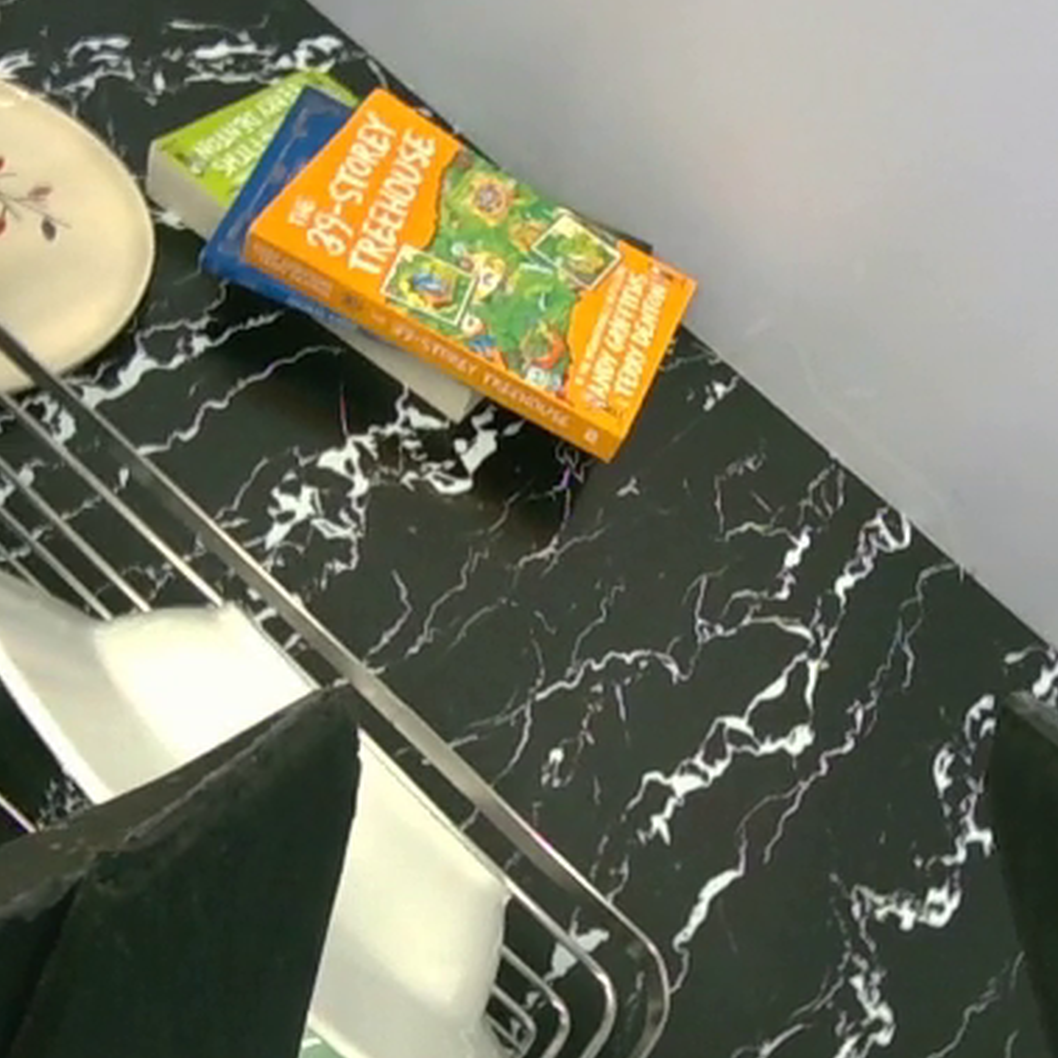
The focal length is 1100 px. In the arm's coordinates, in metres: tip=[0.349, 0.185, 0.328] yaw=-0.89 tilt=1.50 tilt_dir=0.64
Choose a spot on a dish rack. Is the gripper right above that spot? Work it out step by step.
Dish rack: pixel (29, 481)
Going straight down, the gripper lands at: (417, 988)
Error right in the image ≈ -0.158 m
Error up in the image ≈ 0.226 m
Image right, in the arm's axes = (cos(yaw), sin(yaw)) = (cos(-0.89), sin(-0.89)) = (0.629, -0.777)
Image up, in the arm's axes = (-sin(yaw), cos(yaw)) = (0.777, 0.629)
Move = error right · image right + error up · image up = -0.158 · (0.629, -0.777) + 0.226 · (0.777, 0.629) = (0.076, 0.265) m
Target = tip + move = (0.349, 0.185) + (0.076, 0.265) = (0.425, 0.450) m
Distance to move = √(0.076² + 0.265²) = 0.276 m
Lined up (within 0.02 m)? 0.276 ≥ 0.02, so no
